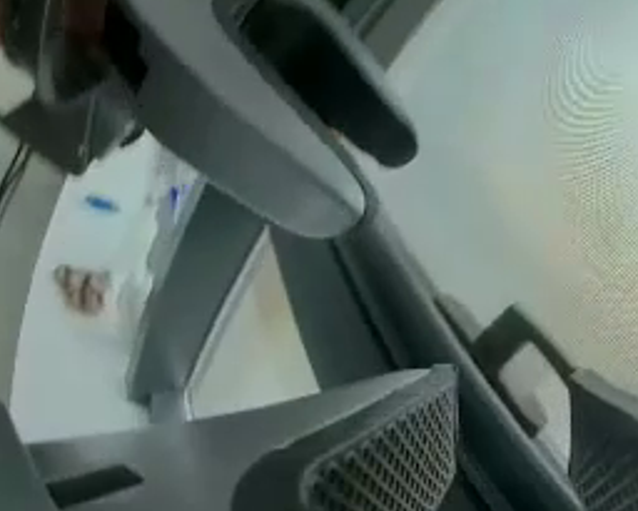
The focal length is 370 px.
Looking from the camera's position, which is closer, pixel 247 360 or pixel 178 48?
pixel 178 48

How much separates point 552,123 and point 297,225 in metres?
0.253

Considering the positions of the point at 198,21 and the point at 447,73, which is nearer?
the point at 198,21

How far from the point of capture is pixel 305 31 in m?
0.163

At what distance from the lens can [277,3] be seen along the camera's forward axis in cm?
15.2

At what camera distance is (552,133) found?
0.813 ft

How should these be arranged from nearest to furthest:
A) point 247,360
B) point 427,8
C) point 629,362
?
1. point 629,362
2. point 427,8
3. point 247,360

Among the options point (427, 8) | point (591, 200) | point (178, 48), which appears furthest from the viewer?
point (427, 8)

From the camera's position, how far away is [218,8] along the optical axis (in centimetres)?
10.6

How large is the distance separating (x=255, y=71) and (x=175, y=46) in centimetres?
2.1

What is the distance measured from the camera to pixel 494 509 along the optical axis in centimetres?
18.7

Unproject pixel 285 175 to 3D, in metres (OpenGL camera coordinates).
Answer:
(-0.009, 0.019, -0.099)

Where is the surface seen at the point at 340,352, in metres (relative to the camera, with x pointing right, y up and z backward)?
(0.014, -0.078, -0.318)

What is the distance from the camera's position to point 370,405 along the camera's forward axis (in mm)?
88

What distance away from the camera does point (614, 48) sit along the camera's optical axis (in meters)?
0.205

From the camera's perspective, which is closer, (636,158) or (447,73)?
(636,158)

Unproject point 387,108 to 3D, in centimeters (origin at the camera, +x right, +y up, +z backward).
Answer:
(2.8, 6.8, -16.9)

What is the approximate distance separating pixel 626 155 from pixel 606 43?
11.2 centimetres

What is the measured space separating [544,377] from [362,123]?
18.5cm

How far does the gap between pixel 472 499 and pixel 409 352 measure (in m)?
0.104

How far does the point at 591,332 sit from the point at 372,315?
0.528 ft

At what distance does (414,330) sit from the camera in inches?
10.55

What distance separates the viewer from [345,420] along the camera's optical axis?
0.263 feet
